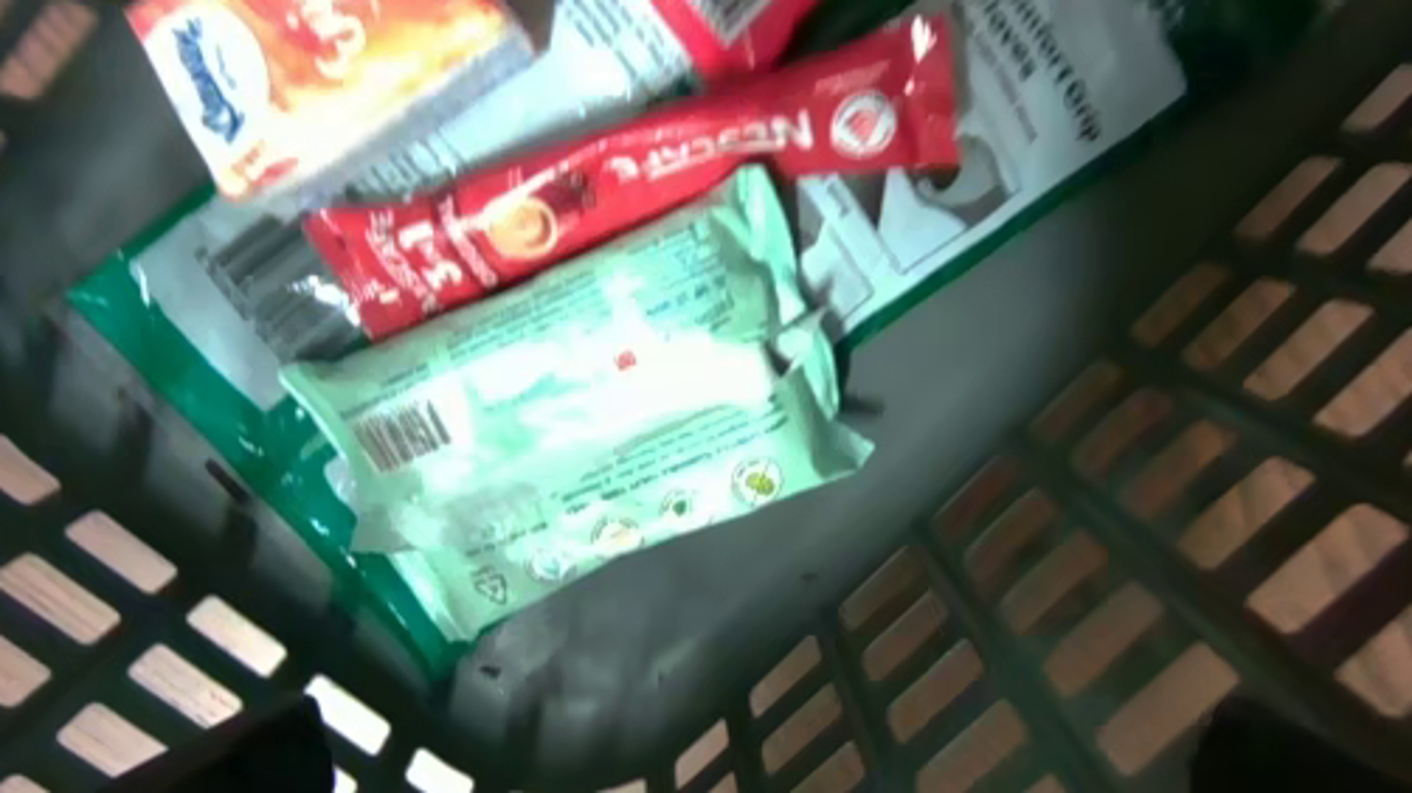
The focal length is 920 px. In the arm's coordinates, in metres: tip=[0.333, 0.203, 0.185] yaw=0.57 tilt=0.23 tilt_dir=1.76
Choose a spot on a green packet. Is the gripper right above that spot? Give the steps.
Green packet: at (594, 411)
Spot straight below the gripper: (703, 434)
Gap right in the image: about -0.026 m
Gap up in the image: about 0.005 m
Image right, in the arm's axes = (cos(yaw), sin(yaw)) = (cos(0.57), sin(0.57)) = (0.842, 0.540)
Image up, in the arm's axes = (-sin(yaw), cos(yaw)) = (-0.540, 0.842)
Move = gap right * image right + gap up * image up = -0.026 * (0.842, 0.540) + 0.005 * (-0.540, 0.842) = (-0.025, -0.010) m
Target = tip + move = (0.333, 0.203) + (-0.025, -0.010) = (0.308, 0.193) m
Length of the move = sqrt((-0.025)^2 + (-0.010)^2) = 0.027 m
Lined up (within 0.02 m)? 0.027 >= 0.02, so no
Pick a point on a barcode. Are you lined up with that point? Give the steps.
Barcode: at (400, 434)
Spot straight below the gripper: (703, 434)
Gap right in the image: about -0.073 m
Gap up in the image: about -0.001 m
Image right, in the arm's axes = (cos(yaw), sin(yaw)) = (cos(0.57), sin(0.57)) = (0.842, 0.540)
Image up, in the arm's axes = (-sin(yaw), cos(yaw)) = (-0.540, 0.842)
Move = gap right * image right + gap up * image up = -0.073 * (0.842, 0.540) + (-0.001) * (-0.540, 0.842) = (-0.061, -0.040) m
Target = tip + move = (0.333, 0.203) + (-0.061, -0.040) = (0.272, 0.163) m
Length of the move = sqrt((-0.061)^2 + (-0.040)^2) = 0.073 m
Lined up (within 0.02 m)? 0.073 >= 0.02, so no
